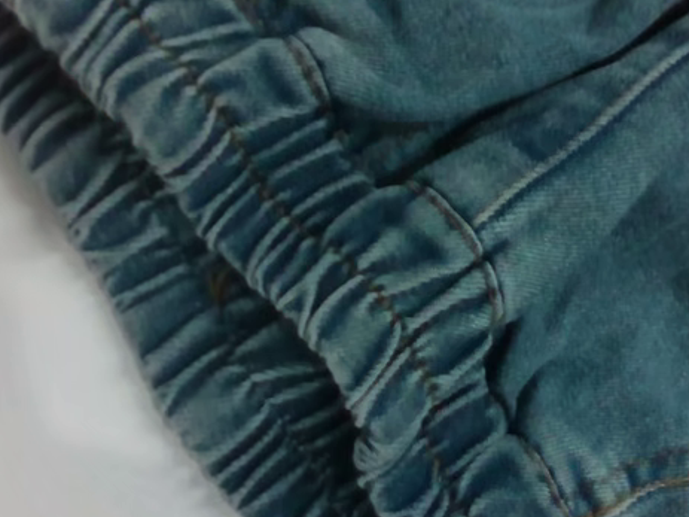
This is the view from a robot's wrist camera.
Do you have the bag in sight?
No
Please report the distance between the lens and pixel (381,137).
21.0 centimeters
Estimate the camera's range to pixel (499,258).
20.2 centimeters
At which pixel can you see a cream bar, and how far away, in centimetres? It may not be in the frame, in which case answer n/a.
n/a
